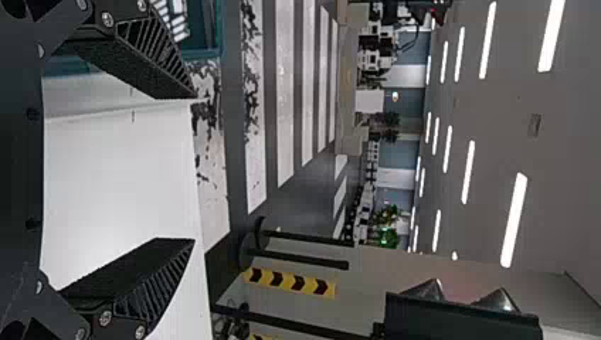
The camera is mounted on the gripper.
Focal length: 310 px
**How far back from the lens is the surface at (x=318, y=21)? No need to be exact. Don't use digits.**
Fifteen feet

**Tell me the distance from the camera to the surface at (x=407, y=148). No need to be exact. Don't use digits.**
Forty-five feet

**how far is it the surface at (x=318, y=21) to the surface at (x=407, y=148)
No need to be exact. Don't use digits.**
Thirty-four feet

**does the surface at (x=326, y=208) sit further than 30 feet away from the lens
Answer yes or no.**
No

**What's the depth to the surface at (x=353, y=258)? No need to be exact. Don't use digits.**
Ten feet

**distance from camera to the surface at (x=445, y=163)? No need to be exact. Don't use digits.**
Twenty-seven feet

